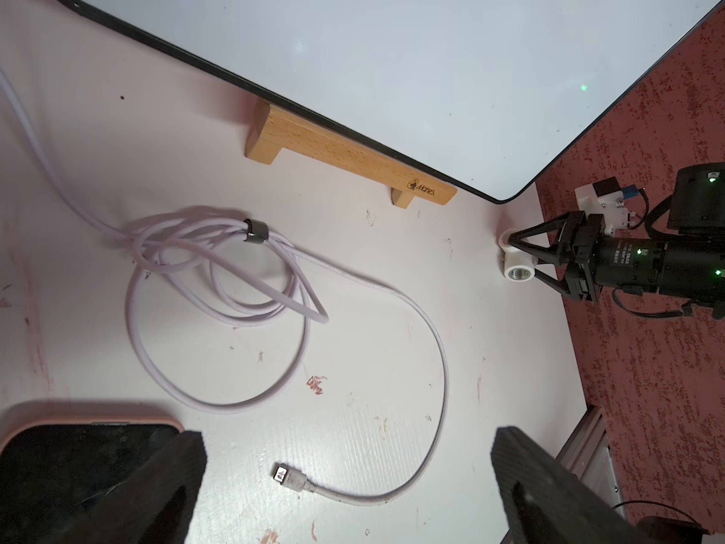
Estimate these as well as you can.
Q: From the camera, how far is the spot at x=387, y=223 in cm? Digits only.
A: 32.0
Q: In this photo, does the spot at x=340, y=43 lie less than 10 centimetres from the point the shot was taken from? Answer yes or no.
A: No
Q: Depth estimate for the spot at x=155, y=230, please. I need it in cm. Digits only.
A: 17.5
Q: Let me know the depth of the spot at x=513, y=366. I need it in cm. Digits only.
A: 44.4
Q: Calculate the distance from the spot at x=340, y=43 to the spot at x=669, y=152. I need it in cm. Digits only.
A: 64.7
